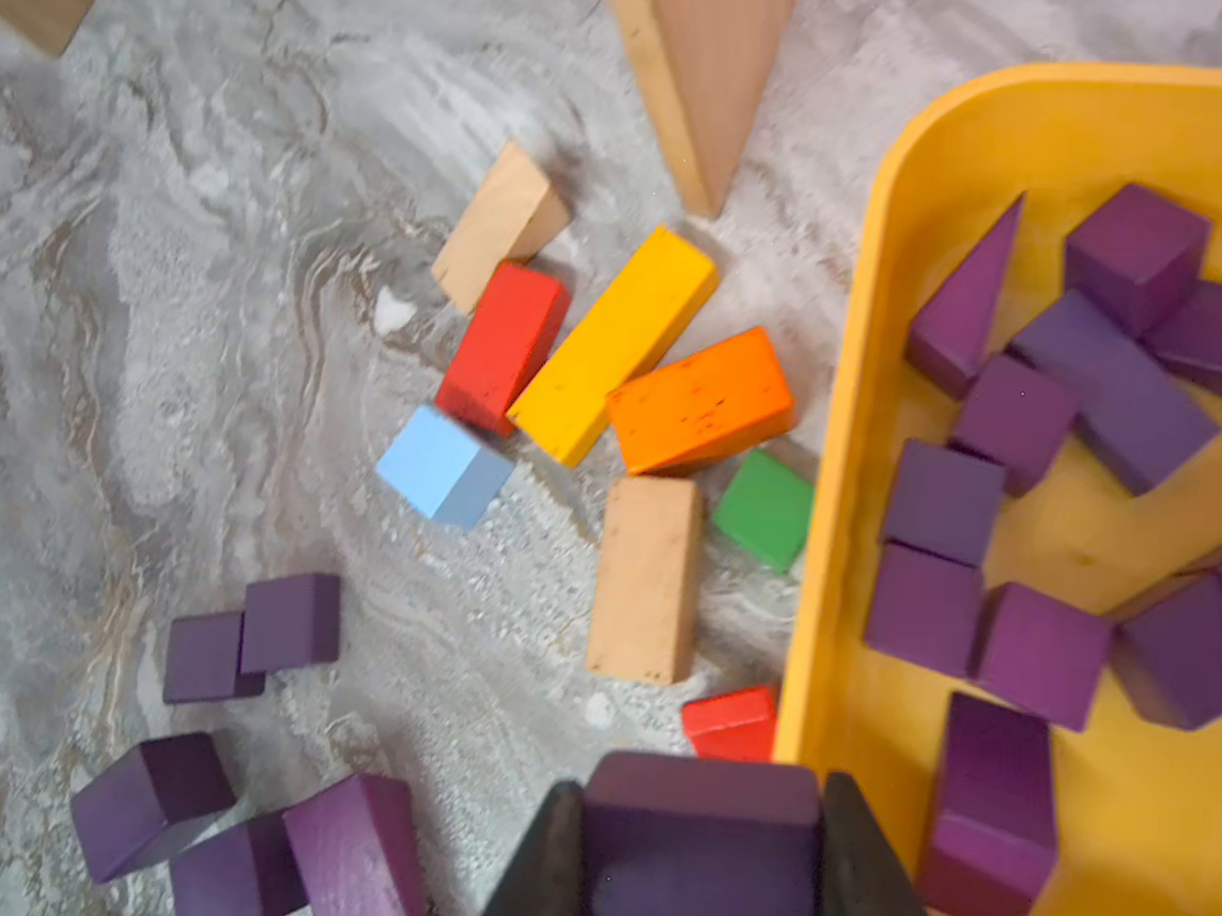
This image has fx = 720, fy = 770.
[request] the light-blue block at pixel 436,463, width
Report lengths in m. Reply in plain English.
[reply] The real-world width of the light-blue block at pixel 436,463 is close to 0.039 m.
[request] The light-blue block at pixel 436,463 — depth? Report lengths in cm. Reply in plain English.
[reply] From the viewpoint of this photo, the light-blue block at pixel 436,463 is 25.3 cm away.
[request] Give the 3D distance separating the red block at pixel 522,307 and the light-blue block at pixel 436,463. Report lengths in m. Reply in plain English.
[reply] The red block at pixel 522,307 and the light-blue block at pixel 436,463 sit about 0.066 m from each other.
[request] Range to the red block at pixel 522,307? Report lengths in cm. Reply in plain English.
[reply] The red block at pixel 522,307 sits 28.0 cm from the camera.
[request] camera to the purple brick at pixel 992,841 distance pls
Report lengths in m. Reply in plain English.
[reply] From the viewpoint of this photo, the purple brick at pixel 992,841 is 0.191 m away.
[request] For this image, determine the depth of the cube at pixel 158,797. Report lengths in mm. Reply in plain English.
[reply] The camera is separated from the cube at pixel 158,797 by 240 mm.
